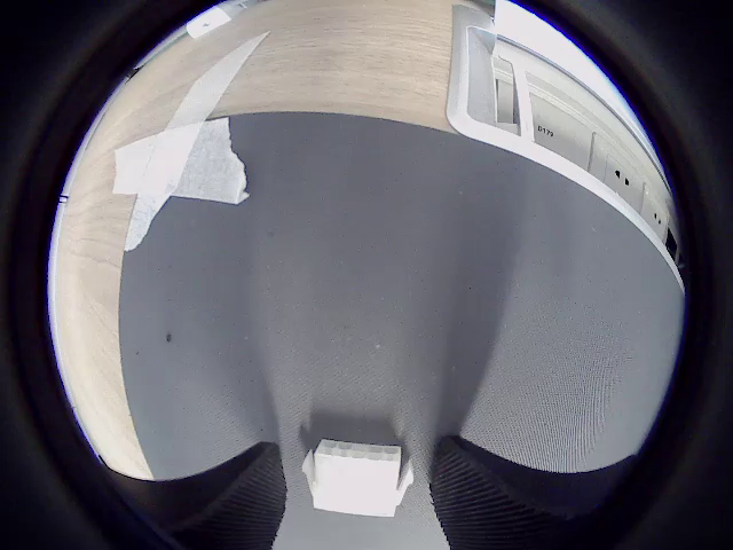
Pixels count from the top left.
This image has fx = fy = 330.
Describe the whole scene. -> A fisheye view looks down at a grey mat on a light wood-grain surface, with strips of whitish tape across the mat's upper-left corner. A small white plastic piece sits between two dark ribbed gripper fingers at the bottom. At the upper right is a white-framed object with a panel marked D179.
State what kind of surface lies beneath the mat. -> A light wood-grain surface
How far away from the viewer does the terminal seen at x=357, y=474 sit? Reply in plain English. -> Looks like 6.9 cm.
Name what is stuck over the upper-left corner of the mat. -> Strips of whitish tape
